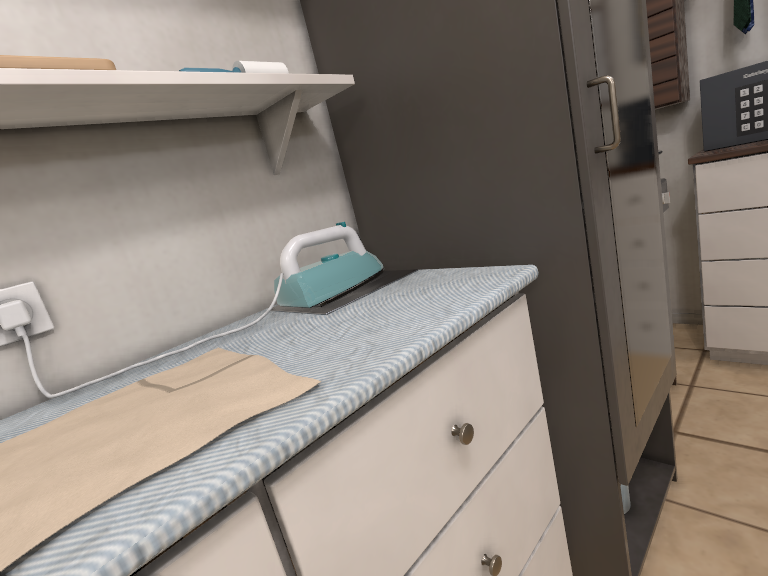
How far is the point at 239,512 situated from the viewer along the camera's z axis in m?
0.385

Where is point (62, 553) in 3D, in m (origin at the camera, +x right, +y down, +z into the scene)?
(-0.239, 0.197, 0.307)

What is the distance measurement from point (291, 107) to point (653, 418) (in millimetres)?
1104

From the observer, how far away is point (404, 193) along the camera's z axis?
39.50 inches

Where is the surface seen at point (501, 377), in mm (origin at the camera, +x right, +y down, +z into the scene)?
(204, 155, 717)

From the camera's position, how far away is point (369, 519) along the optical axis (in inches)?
19.65

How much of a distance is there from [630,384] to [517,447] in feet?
1.023

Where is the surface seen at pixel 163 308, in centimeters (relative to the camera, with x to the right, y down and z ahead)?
(-43.6, 4.1, 81.7)

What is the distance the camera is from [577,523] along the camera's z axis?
97.8cm

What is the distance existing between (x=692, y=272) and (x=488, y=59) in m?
1.980

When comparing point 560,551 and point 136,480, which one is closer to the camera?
point 136,480

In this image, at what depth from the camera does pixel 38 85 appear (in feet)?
1.745

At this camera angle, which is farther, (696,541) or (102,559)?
(696,541)

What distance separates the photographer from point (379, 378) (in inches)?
19.04

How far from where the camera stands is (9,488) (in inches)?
16.38

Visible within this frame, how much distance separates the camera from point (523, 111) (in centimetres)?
75.1

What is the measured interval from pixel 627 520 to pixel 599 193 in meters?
0.930

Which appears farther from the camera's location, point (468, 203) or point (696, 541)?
point (696, 541)

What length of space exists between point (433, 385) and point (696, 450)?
1314 mm

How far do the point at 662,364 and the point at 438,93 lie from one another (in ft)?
2.864

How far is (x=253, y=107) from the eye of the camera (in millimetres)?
888

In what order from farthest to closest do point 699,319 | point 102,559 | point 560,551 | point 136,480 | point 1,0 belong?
point 699,319 > point 560,551 > point 1,0 > point 136,480 > point 102,559

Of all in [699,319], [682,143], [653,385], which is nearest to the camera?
[653,385]
